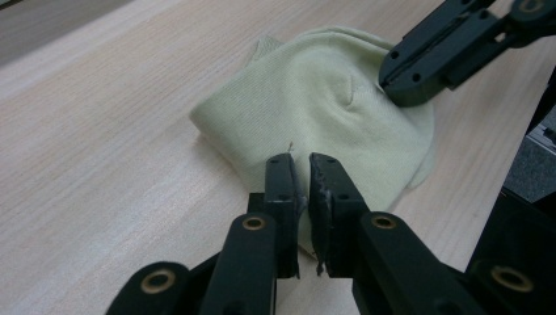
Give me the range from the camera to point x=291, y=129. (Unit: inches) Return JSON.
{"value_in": 4.5}
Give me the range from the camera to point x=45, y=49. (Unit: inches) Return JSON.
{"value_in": 5.2}
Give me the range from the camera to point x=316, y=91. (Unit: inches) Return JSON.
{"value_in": 4.7}
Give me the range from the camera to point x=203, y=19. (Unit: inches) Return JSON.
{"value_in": 6.1}
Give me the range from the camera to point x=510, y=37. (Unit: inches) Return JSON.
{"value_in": 3.7}
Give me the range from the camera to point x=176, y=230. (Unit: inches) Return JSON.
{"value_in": 4.2}
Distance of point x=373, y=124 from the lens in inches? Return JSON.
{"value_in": 4.6}
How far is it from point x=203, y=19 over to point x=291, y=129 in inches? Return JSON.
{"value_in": 3.5}
